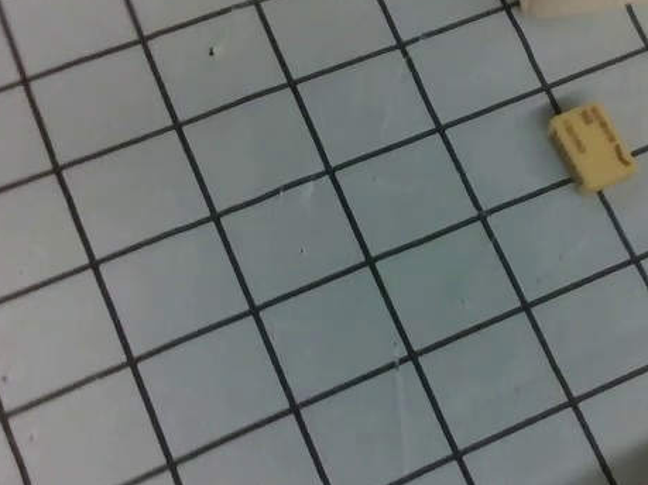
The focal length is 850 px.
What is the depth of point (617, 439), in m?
0.334
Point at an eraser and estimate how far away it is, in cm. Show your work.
Position in the image: (592, 147)
Opposite edges: (569, 108), (612, 184)
Apparent size = sqrt((612 - 569)^2 + (184 - 108)^2) = 87 px
Actual size ≈ 3.7 cm
Distance from the camera = focal length * actual size / apparent size = 850 * 3.7 / 87 = 36.1 cm
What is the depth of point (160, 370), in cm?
33.2
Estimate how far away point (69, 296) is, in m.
0.337
